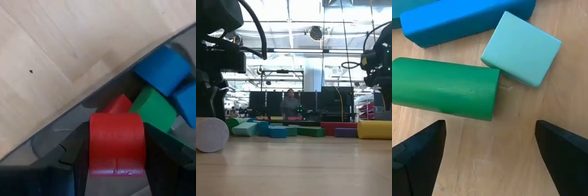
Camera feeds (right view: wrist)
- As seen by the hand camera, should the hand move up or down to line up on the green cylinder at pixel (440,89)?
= up
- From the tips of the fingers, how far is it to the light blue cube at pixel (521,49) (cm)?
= 5.1
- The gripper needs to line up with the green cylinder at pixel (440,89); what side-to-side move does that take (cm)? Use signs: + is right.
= -2.7
